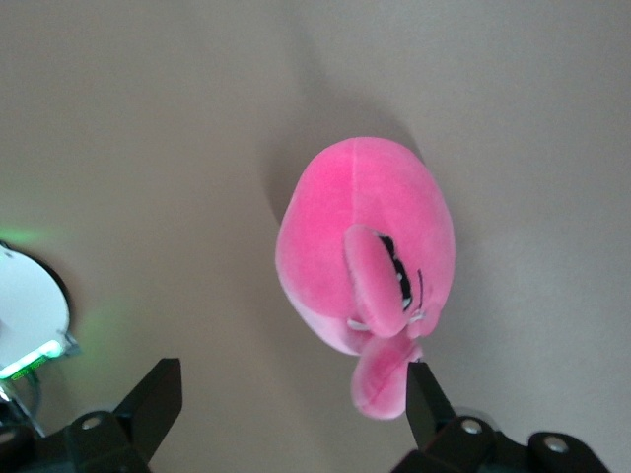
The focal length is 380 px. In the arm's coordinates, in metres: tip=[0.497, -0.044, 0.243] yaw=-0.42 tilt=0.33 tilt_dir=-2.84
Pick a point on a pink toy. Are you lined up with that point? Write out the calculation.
Pink toy: at (367, 245)
Where the gripper would land: (336, 295)
Error right in the image ~ 0.023 m
Error up in the image ~ 0.044 m
Image right, in the arm's axes = (cos(yaw), sin(yaw)) = (cos(-0.42), sin(-0.42)) = (0.913, -0.408)
Image up, in the arm's axes = (-sin(yaw), cos(yaw)) = (0.408, 0.913)
Move = error right * image right + error up * image up = 0.023 * (0.913, -0.408) + 0.044 * (0.408, 0.913) = (0.039, 0.031) m
Goal = tip + move = (0.497, -0.044) + (0.039, 0.031) = (0.536, -0.013) m
Length of the move = sqrt(0.039**2 + 0.031**2) = 0.050 m
Lined up (within 0.02 m)? 0.050 >= 0.02, so no
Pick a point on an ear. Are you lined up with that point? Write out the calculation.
Ear: at (373, 273)
Where the gripper would land: (336, 295)
Error right in the image ~ 0.027 m
Error up in the image ~ 0.032 m
Image right, in the arm's axes = (cos(yaw), sin(yaw)) = (cos(-0.42), sin(-0.42)) = (0.913, -0.408)
Image up, in the arm's axes = (-sin(yaw), cos(yaw)) = (0.408, 0.913)
Move = error right * image right + error up * image up = 0.027 * (0.913, -0.408) + 0.032 * (0.408, 0.913) = (0.038, 0.018) m
Goal = tip + move = (0.497, -0.044) + (0.038, 0.018) = (0.535, -0.026) m
Length of the move = sqrt(0.038**2 + 0.018**2) = 0.042 m
Lined up (within 0.02 m)? 0.042 >= 0.02, so no
